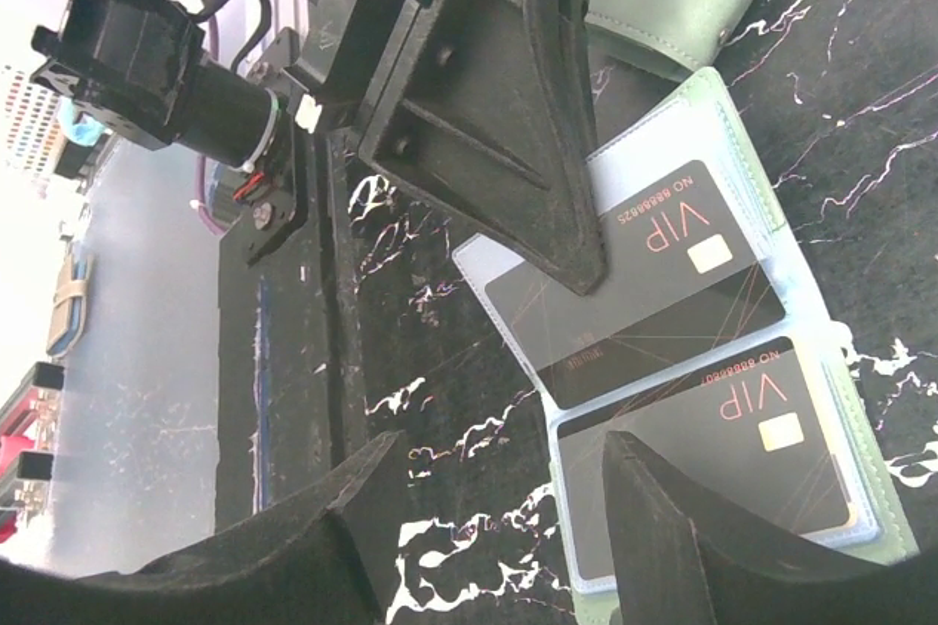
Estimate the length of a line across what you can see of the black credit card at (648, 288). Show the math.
Real size ≈ 8.1 cm
Opposite edges: (527, 355), (742, 237)
Size in pixels = √((742 − 527)² + (355 − 237)²) = 245 px
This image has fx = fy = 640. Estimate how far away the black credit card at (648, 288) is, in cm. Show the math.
Depth = focal length × real size ÷ size in pixels = 640 × 8.1 ÷ 245 = 21.2 cm
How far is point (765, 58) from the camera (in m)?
0.217
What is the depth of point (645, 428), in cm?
20.4
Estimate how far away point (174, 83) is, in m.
0.396
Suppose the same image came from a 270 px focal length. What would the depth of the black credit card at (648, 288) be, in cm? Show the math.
Depth = focal length × real size ÷ size in pixels = 270 × 8.1 ÷ 245 = 8.9 cm
